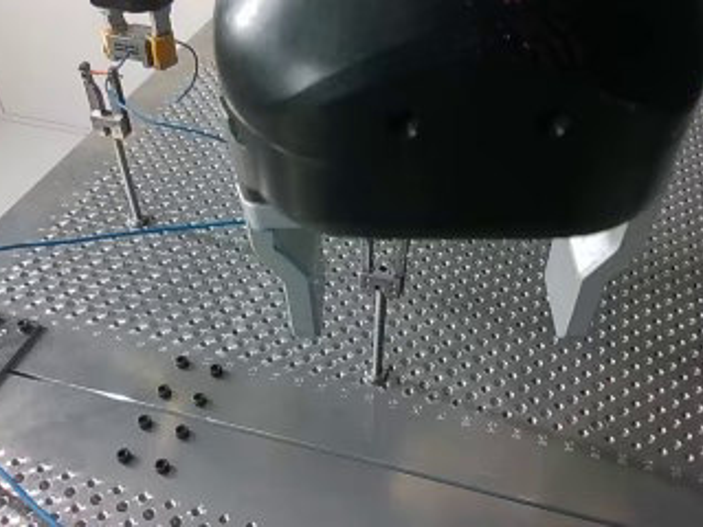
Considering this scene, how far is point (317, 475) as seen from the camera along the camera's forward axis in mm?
487

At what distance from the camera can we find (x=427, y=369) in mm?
560

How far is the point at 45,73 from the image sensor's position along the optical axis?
1.940m

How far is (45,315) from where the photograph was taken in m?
0.599

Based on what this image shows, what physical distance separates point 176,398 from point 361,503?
171 mm

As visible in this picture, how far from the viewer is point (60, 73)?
1.924m

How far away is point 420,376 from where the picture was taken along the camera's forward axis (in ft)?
1.819

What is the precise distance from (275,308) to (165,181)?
0.758ft

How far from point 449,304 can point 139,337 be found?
0.275 metres

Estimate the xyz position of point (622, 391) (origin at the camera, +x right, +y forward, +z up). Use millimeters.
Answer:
(226, 545, -107)

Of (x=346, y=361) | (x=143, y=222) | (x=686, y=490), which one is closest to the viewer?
(x=686, y=490)

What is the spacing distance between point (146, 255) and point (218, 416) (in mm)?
207

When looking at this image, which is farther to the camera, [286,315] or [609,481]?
[286,315]

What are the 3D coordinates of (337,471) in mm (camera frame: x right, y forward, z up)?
(-10, 490, -153)

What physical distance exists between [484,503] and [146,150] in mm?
548

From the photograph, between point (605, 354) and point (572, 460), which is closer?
point (572, 460)

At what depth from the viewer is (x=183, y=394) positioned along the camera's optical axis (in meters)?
0.538

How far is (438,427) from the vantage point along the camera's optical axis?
0.519 m

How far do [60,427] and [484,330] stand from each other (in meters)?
0.353

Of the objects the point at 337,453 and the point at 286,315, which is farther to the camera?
the point at 286,315

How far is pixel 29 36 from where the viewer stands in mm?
1865

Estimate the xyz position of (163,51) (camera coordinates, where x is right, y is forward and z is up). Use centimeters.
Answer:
(-16.2, 59.4, 18.3)

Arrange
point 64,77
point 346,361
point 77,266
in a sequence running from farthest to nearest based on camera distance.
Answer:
point 64,77 > point 77,266 > point 346,361
